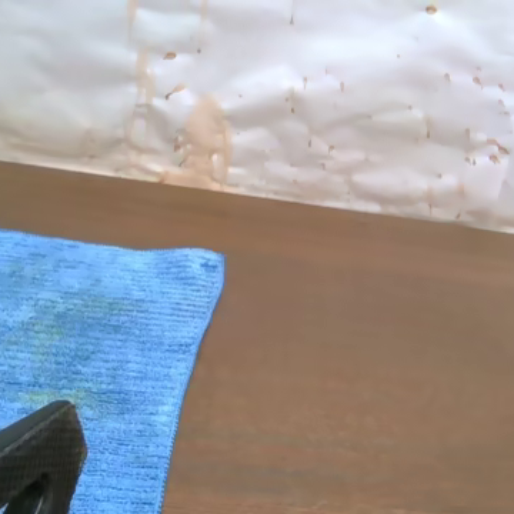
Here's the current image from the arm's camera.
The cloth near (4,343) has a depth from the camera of 32.5cm.
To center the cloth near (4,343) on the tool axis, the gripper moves 21.7cm to the left and 12.4cm down.
